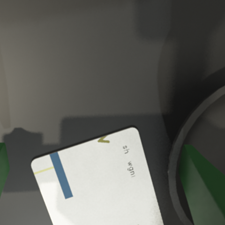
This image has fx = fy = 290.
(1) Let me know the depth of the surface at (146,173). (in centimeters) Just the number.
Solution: 14.7
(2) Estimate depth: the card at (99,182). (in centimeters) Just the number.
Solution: 14.3
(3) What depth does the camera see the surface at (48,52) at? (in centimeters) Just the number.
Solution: 12.6
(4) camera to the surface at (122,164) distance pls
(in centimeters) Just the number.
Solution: 14.4
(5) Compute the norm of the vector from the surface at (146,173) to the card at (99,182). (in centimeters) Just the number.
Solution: 2.4
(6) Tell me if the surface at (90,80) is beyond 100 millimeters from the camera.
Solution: Yes
